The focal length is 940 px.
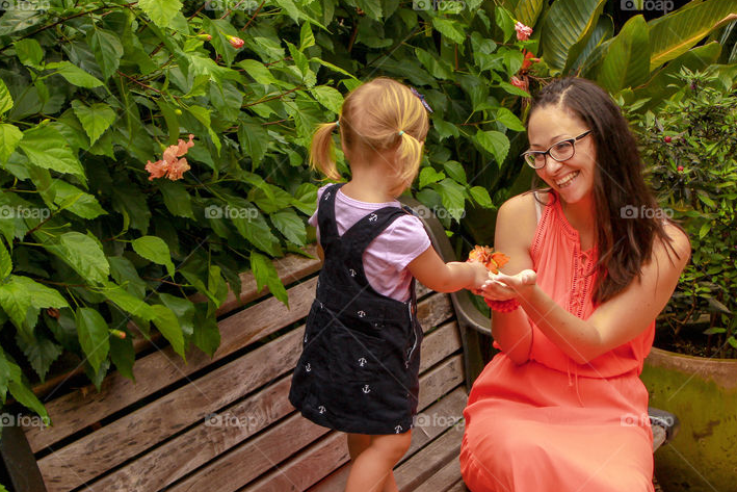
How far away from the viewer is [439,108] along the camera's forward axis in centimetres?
308

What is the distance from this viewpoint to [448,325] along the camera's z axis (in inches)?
109

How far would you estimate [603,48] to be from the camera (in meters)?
3.77

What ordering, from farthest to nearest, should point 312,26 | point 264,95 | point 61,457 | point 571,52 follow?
point 571,52, point 312,26, point 264,95, point 61,457

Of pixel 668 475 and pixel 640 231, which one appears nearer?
pixel 640 231

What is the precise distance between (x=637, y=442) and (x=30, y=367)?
4.30 feet

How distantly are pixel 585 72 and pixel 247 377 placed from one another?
225 centimetres

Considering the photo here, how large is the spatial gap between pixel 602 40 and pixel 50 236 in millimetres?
3003

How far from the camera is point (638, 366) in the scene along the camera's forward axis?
2.35m

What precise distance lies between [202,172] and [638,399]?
1.20 m

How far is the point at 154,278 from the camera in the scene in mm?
2050

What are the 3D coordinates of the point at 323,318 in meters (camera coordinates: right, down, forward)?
(-0.10, 0.16, 2.07)

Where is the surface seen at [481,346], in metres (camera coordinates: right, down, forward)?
(0.38, 0.34, 3.16)

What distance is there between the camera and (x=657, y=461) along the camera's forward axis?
3.17m

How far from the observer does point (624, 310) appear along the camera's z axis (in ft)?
7.21

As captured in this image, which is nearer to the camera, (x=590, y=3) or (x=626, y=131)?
(x=626, y=131)

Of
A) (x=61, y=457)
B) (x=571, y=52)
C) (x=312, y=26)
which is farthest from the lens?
(x=571, y=52)

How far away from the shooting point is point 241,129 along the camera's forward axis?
2068mm

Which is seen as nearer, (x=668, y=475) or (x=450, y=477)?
(x=450, y=477)

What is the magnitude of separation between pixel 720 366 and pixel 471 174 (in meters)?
1.22

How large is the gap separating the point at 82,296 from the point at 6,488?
0.37 m

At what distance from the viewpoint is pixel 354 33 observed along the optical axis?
9.88 ft

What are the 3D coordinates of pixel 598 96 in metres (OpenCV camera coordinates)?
(0.55, -0.36, 2.20)
